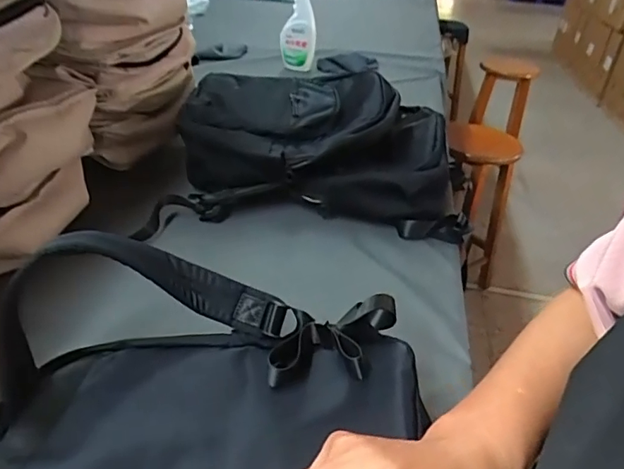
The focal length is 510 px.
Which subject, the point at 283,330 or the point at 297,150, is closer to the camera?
the point at 283,330

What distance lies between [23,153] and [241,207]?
0.304m

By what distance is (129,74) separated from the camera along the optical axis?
0.825 m

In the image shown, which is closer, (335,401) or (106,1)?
(335,401)

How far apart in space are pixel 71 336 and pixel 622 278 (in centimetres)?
58.2

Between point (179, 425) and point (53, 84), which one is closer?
point (179, 425)

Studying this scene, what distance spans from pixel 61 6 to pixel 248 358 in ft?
2.131

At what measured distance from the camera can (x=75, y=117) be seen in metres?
0.737

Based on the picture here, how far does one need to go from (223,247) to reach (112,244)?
308mm

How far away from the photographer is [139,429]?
0.417 m

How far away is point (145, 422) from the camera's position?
42.4 centimetres

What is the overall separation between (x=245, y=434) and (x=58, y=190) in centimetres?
48.5

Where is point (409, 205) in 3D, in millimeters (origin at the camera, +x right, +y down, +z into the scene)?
(143, -43, 747)

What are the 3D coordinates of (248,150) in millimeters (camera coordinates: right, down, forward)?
(-95, -127, 765)

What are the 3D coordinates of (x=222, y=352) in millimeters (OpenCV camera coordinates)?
(-86, 113, 485)

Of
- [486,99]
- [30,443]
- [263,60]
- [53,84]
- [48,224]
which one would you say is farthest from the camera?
[486,99]

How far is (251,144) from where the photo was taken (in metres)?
0.768

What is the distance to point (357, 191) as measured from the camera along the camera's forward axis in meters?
0.760

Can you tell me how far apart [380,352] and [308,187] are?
0.393m

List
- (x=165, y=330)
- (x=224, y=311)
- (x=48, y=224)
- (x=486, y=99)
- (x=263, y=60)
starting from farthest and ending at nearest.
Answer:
(x=486, y=99) → (x=263, y=60) → (x=48, y=224) → (x=165, y=330) → (x=224, y=311)

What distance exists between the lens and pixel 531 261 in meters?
2.143

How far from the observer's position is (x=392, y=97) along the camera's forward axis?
0.834 metres

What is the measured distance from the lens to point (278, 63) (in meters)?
1.452
